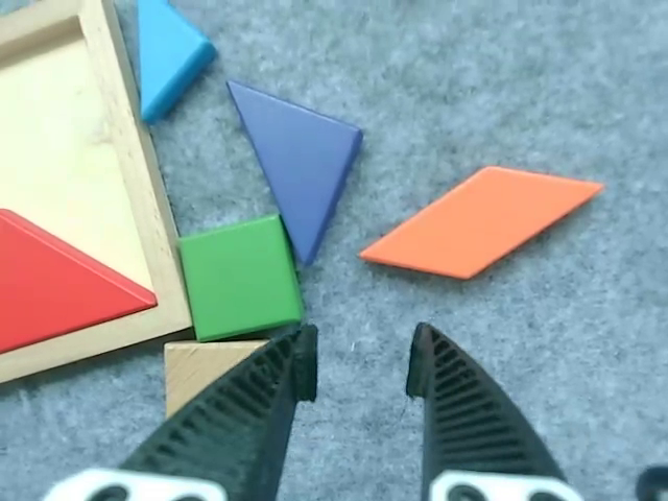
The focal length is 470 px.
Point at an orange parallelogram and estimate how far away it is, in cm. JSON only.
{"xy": [481, 220], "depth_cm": 14.9}
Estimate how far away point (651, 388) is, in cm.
15.2
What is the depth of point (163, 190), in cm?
16.8
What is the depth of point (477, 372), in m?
0.11
